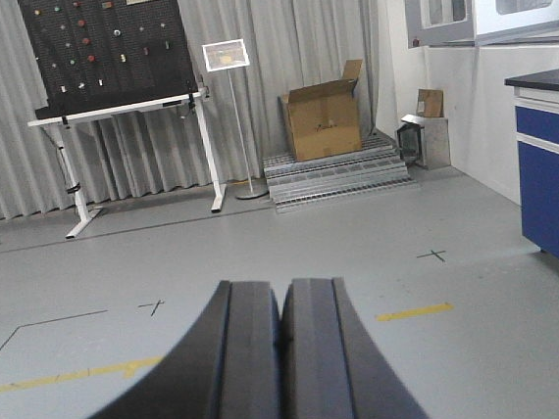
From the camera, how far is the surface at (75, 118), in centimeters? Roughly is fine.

326

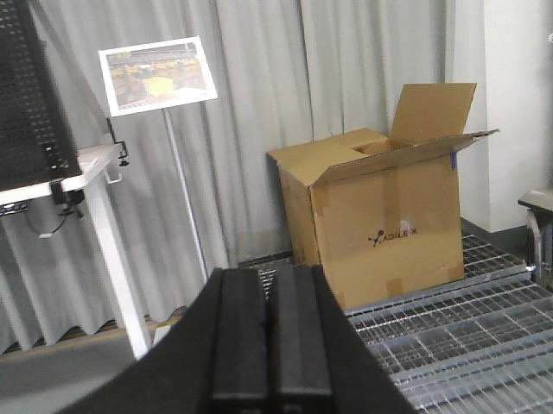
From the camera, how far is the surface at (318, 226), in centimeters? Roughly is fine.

133

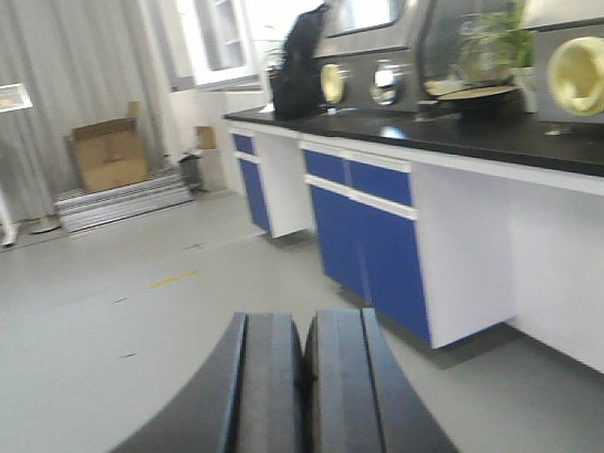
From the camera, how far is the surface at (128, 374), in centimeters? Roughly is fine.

202

